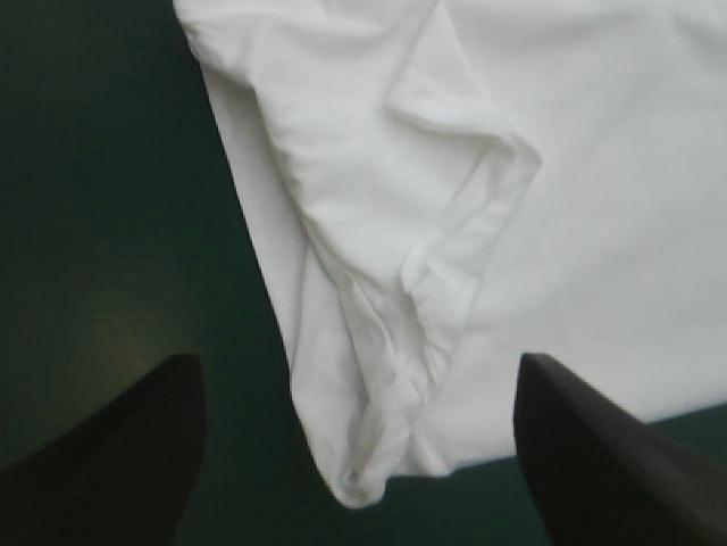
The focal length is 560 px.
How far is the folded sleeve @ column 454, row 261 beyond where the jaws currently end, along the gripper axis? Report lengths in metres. Roughly 0.163m.
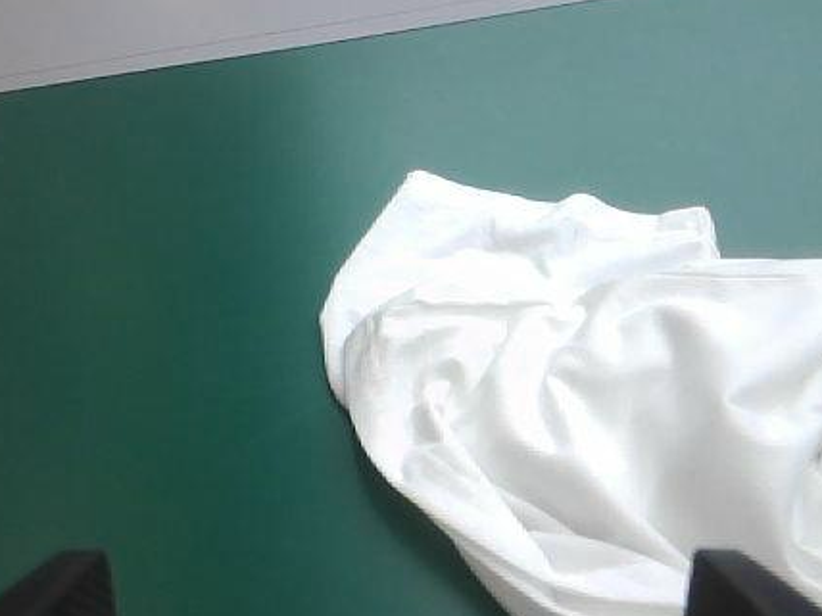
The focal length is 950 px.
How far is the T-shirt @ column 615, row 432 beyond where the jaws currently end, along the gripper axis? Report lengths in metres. Roughly 0.286m.
